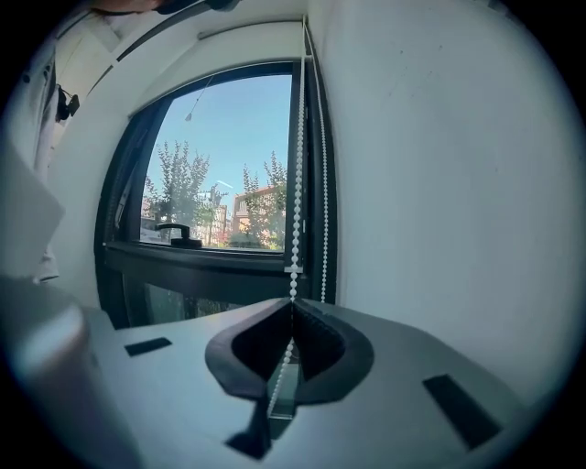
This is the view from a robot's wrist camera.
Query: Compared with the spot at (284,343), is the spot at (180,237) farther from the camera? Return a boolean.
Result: True
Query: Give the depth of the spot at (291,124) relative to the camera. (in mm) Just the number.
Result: 262
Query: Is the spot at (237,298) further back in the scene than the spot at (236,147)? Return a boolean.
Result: False
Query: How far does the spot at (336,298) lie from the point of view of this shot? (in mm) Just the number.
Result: 192
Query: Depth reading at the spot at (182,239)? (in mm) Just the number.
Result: 347
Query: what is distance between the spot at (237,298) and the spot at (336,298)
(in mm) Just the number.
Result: 184
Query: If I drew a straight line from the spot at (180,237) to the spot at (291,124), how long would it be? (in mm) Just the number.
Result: 430
